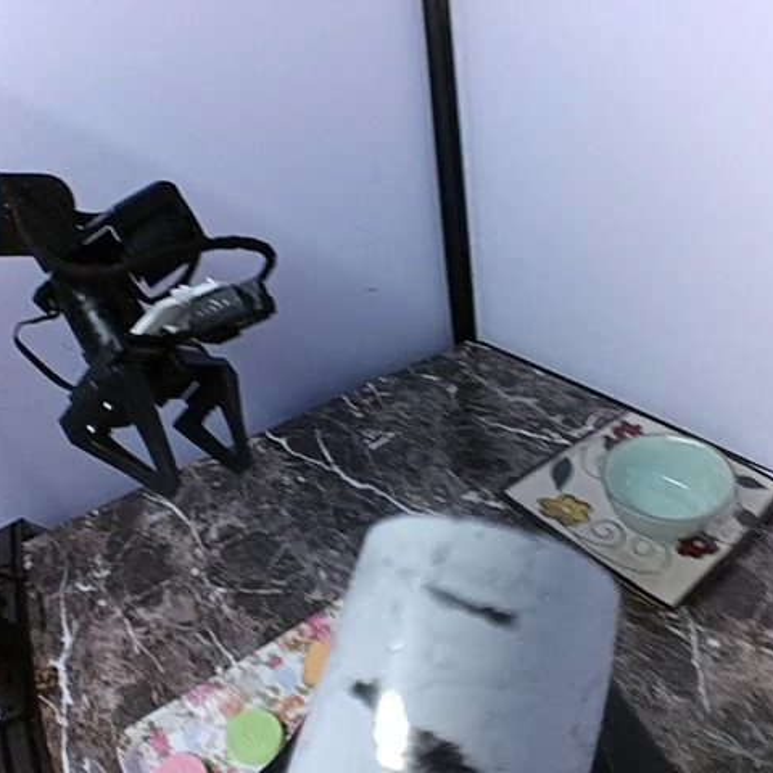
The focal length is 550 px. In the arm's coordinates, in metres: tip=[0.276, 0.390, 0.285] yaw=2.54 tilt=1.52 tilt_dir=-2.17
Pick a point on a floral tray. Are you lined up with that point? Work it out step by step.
Floral tray: pixel (558, 491)
Going straight down, the gripper lands: below the image
Error right in the image ≈ 0.072 m
Error up in the image ≈ 0.360 m
Image right, in the arm's axes = (cos(yaw), sin(yaw)) = (cos(2.54), sin(2.54)) = (-0.824, 0.566)
Image up, in the arm's axes = (-sin(yaw), cos(yaw)) = (-0.566, -0.824)
Move = error right × image right + error up × image up = 0.072 × (-0.824, 0.566) + 0.360 × (-0.566, -0.824) = (-0.263, -0.256) m
New position = tip + move = (0.276, 0.390) + (-0.263, -0.256) = (0.013, 0.134) m
Length of the move = √((-0.263)² + (-0.256)²) = 0.367 m
Lined up (within 0.02 m)? 0.367 ≥ 0.02, so no
